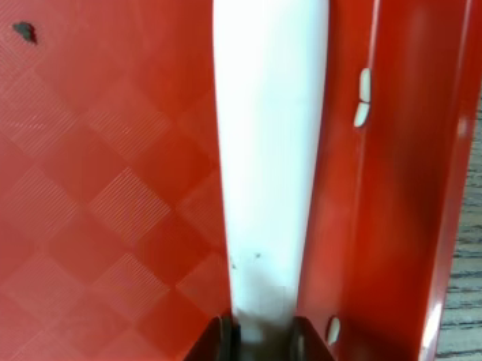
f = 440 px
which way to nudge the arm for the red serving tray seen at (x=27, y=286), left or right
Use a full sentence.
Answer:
Relative to my fingers, the red serving tray is on my left.
